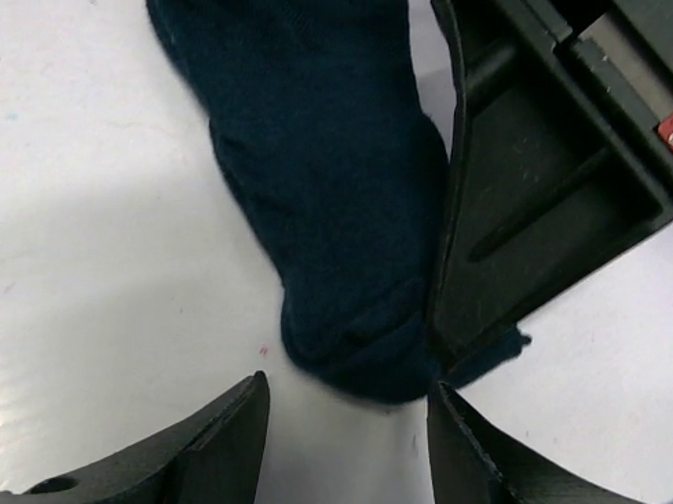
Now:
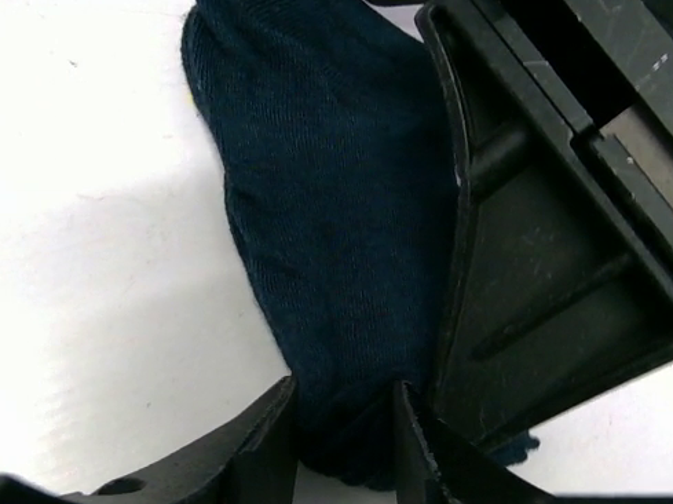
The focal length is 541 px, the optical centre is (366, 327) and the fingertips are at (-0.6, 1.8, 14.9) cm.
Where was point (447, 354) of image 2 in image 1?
[447, 257]
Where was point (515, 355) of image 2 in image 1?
[507, 254]
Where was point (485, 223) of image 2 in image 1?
[478, 135]
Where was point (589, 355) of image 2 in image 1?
[573, 248]
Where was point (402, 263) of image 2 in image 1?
[386, 191]
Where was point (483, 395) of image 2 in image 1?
[480, 293]
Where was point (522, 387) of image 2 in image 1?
[515, 282]
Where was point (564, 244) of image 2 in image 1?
[549, 150]
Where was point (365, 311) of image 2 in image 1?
[361, 238]
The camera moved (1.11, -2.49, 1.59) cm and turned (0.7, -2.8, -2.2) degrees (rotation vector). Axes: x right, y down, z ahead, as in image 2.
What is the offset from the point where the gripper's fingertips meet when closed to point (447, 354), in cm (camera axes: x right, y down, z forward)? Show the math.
Match in image 1: (447, 257)
Lens distortion: small
Corrected for the turn = (447, 257) rotated by (-0.7, 2.8, 2.2) degrees = (477, 267)
Shift in y = 267 - 354 = -87 px
Pixels from centre = 267 - 327 = -60 px
Depth = (focal length × move down - pixels from centre × move ahead) / shift = (541 × (-2.49) - (-60) × 1.59) / (-87) = (-1347.09 - (-95.4)) / (-87) = -1251.69 / (-87) = 14.4 cm
Right of the camera = (x - centre x) × depth / focal length = (447 - 366) × 14.4 / 541 = 2.2 cm
Down from the camera = (y - centre y) × depth / focal length = (354 - 327) × 14.4 / 541 = 0.7 cm
Offset = (right, down, depth) - fingertips = (2.2, 0.7, 14.4) - (-0.6, 1.8, 14.9) = (2.8, -1.1, -0.5) cm
Between the fingers? maybe
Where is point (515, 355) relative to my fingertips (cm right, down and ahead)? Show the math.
Match in image 1: (507, 254)
Lens distortion: small
Corrected for the turn = (507, 254) rotated by (-0.7, 2.8, 2.2) degrees = (538, 266)
Shift in y = 266 - 355 = -89 px
Pixels from centre = 266 - 327 = -61 px
Depth = (focal length × move down - pixels from centre × move ahead) / shift = (541 × (-2.49) - (-61) × 1.59) / (-89) = (-1347.09 - (-96.99)) / (-89) = -1250.1 / (-89) = 14.0 cm
Right of the camera = (x - centre x) × depth / focal length = (515 - 366) × 14.0 / 541 = 3.9 cm
Down from the camera = (y - centre y) × depth / focal length = (355 - 327) × 14.0 / 541 = 0.7 cm
Offset = (right, down, depth) - fingertips = (3.9, 0.7, 14.0) - (-0.6, 1.8, 14.9) = (4.5, -1.1, -0.9) cm
Between the fingers? maybe
